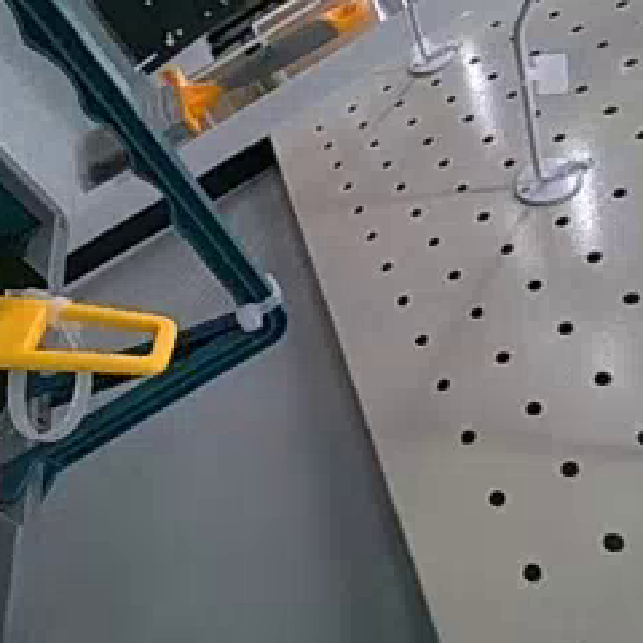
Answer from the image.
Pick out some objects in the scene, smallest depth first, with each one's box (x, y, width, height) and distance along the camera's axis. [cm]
1. metal pegboard hook: [512, 0, 80, 206]; 30.2 cm
2. metal pegboard hook: [405, 0, 53, 75]; 42.7 cm

